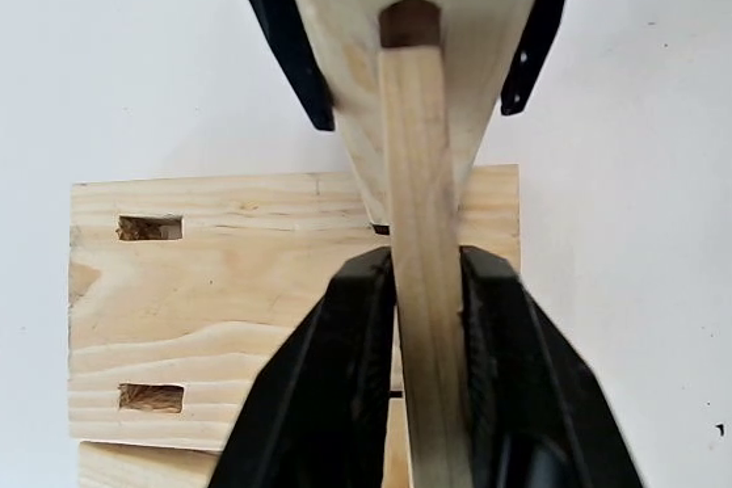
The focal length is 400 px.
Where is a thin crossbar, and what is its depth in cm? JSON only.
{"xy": [420, 164], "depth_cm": 7.8}
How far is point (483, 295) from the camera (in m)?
0.074
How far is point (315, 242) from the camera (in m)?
0.161
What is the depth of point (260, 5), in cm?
7.4
